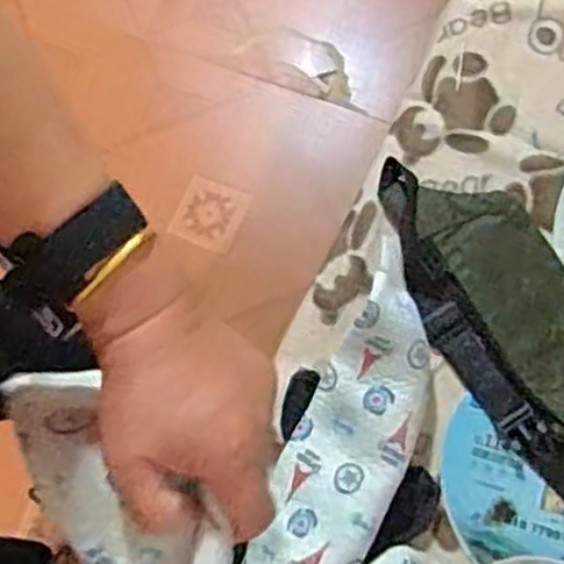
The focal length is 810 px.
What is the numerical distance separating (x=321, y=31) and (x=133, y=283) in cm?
105.2

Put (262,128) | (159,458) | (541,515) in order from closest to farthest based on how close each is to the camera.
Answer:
(159,458) → (541,515) → (262,128)

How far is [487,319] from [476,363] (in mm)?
41

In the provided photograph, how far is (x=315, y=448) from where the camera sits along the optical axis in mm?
698

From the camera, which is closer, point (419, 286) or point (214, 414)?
point (214, 414)

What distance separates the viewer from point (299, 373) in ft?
2.42

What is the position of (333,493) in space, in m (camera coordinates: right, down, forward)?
(0.043, 0.168, 0.674)

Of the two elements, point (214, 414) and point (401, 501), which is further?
point (401, 501)

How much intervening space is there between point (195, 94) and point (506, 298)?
0.79m

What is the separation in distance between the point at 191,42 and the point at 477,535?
0.96 metres

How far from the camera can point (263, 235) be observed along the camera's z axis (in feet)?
4.25

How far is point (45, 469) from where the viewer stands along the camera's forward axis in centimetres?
41.7

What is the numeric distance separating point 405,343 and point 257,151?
0.71m

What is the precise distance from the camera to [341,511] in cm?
66.3

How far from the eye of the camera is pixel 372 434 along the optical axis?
0.68 m

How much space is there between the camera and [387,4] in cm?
135.5

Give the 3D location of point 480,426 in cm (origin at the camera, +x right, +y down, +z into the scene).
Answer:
(17.6, 12.6, 71.6)

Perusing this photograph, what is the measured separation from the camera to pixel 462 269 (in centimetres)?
73.8

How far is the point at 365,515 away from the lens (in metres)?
0.66

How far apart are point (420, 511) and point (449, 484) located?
0.117 ft

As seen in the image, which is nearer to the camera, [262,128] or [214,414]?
[214,414]

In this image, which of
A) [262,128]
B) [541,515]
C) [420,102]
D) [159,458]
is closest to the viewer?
[159,458]

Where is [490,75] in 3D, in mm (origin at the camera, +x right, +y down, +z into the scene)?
(210, -208, 782)
